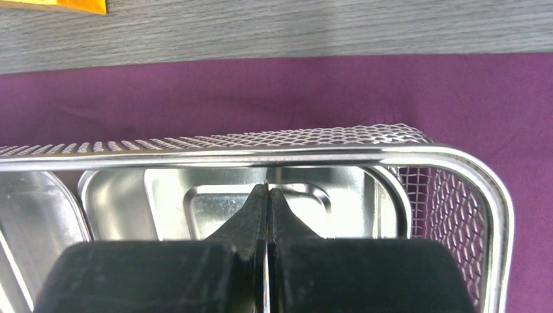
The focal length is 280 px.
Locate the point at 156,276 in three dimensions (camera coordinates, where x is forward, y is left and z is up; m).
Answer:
(0.031, 0.013, -0.013)

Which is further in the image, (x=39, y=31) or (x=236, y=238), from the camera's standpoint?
(x=39, y=31)

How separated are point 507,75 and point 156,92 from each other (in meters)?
0.185

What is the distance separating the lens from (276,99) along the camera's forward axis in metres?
0.156

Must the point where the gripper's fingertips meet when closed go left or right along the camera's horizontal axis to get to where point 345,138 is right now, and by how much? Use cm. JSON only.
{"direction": "right", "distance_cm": 3.2}

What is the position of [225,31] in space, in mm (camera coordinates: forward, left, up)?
(152, 26, 70)

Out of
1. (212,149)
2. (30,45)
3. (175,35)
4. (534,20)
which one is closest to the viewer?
(212,149)

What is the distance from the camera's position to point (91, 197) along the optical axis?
14.3 cm

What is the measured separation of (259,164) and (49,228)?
215mm

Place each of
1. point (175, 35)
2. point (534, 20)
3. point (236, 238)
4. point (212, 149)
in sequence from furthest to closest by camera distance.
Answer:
point (175, 35)
point (534, 20)
point (212, 149)
point (236, 238)

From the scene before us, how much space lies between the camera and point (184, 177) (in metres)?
0.176

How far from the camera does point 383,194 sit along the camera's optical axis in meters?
0.151

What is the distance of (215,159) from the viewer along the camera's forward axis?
98mm

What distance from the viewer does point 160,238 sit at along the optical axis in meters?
0.192

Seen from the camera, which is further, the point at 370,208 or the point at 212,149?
the point at 370,208

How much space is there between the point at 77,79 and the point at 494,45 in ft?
0.768

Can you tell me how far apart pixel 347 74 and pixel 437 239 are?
0.093 meters

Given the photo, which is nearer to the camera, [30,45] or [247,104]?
[247,104]

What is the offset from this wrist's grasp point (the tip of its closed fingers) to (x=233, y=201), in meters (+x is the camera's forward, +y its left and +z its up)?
(0.023, 0.021, -0.007)

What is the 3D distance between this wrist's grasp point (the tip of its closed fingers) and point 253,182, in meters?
0.020

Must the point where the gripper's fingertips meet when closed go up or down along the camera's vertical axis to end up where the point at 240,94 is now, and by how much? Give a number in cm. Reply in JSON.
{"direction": "up", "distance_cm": 5.5}

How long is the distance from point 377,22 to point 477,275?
11.5 cm

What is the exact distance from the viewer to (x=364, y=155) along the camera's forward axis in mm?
86

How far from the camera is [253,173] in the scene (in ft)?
0.540

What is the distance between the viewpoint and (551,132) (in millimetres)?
131

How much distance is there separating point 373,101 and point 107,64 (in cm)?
16.0

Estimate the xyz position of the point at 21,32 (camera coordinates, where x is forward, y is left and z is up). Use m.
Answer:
(0.181, 0.163, 0.082)
